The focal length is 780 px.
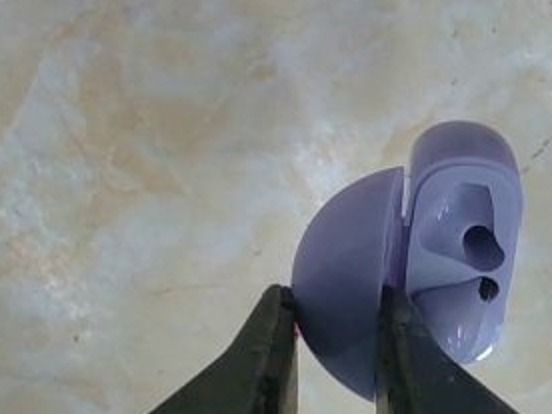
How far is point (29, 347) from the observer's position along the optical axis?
0.817 ft

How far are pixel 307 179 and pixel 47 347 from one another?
9.7 cm

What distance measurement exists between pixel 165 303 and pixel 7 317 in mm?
48

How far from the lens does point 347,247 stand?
0.130m

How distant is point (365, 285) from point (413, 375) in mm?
29

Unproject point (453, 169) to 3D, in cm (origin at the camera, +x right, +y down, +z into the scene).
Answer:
(3.1, -0.7, 13.5)

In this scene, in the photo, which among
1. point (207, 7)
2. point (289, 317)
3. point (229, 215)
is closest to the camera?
point (289, 317)

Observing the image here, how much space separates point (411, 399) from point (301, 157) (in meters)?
0.143

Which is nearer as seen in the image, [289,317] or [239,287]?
[289,317]

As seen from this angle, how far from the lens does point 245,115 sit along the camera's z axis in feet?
0.743

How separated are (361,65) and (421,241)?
0.097 m

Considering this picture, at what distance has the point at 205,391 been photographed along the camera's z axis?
9.8cm

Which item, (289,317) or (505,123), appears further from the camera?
(505,123)

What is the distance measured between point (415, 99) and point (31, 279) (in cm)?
12.7

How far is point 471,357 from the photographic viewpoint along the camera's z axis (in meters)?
0.148

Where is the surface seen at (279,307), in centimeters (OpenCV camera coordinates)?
(0.1, 1.7, 13.6)

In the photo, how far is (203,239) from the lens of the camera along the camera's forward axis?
0.787 feet

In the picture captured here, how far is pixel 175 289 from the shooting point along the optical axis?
24.6cm

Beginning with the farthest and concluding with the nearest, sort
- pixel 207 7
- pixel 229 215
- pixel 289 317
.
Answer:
pixel 229 215 → pixel 207 7 → pixel 289 317

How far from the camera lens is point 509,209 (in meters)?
0.138

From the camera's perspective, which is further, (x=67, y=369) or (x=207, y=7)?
(x=67, y=369)

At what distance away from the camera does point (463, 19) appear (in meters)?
0.221

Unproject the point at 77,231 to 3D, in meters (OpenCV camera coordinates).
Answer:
(-0.058, 0.007, 0.236)
